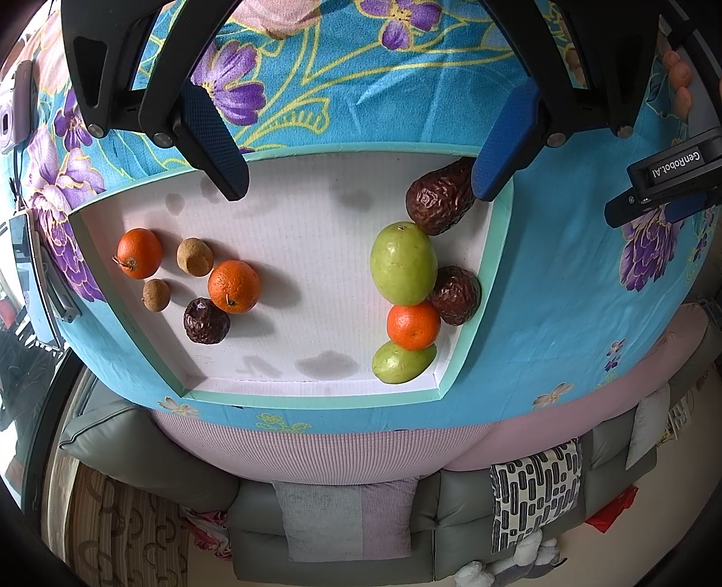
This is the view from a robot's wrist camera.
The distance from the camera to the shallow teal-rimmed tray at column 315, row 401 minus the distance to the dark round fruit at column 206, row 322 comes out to 8.3 cm.
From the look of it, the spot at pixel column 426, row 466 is 53.8 cm from the camera.
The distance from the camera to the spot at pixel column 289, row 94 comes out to 11.6 cm.
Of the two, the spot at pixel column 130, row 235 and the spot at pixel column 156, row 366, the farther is the spot at pixel column 156, row 366.
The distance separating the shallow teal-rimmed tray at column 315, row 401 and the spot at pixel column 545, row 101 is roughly 28.2 cm.
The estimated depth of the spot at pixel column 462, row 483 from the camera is 72.6 cm.
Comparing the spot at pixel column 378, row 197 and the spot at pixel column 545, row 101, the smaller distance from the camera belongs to the spot at pixel column 545, row 101.
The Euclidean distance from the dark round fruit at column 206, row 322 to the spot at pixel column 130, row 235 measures 8.3 cm.
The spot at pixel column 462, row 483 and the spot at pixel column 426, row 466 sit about 38.9 cm from each other.
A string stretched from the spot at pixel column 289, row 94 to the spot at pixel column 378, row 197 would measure 7.7 cm.
